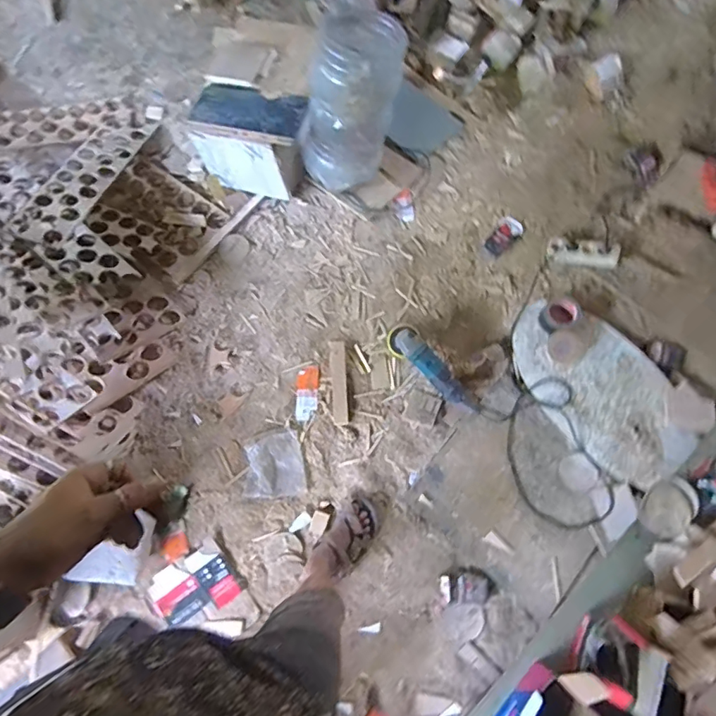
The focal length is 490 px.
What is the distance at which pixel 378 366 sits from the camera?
149.4cm

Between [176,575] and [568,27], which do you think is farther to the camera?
[568,27]

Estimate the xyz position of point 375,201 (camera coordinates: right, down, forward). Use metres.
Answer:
(0.063, -0.551, 1.737)

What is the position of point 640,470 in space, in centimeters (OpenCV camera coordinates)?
(77.8, 30.9, 135.3)

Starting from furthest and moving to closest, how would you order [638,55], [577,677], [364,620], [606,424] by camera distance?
1. [638,55]
2. [606,424]
3. [364,620]
4. [577,677]

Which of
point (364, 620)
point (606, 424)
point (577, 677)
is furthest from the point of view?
point (606, 424)

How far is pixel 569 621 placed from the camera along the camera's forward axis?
40.72 inches

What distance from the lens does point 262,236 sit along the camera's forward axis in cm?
170.3

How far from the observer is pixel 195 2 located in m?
2.16

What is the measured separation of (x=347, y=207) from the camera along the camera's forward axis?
171.7 cm

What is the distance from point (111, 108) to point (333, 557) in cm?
191.2

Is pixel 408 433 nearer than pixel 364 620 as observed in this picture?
No

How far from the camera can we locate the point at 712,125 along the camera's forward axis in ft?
6.28

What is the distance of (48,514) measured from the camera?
374 millimetres

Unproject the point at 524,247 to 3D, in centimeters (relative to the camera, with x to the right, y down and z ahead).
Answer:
(56.7, -37.5, 167.6)

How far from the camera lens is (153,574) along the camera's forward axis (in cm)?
129.9

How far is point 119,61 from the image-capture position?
2.19m

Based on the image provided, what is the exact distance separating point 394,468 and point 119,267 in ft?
3.55

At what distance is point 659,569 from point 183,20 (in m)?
2.65

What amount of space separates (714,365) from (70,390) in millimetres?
1901

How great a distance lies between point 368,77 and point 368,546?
1.32 meters

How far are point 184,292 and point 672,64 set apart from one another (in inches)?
85.72

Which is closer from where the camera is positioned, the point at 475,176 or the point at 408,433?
the point at 408,433
